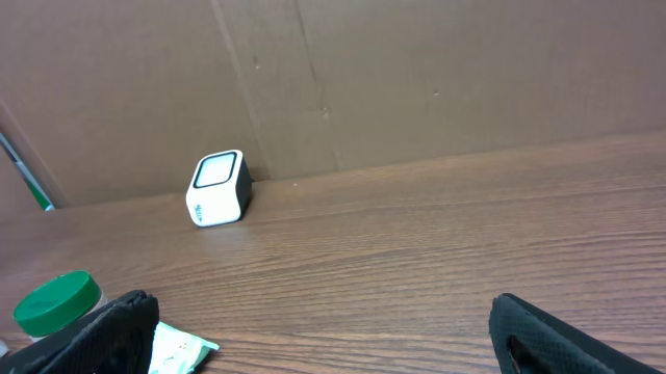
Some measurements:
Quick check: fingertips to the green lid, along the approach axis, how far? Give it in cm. Roughly 17.4 cm
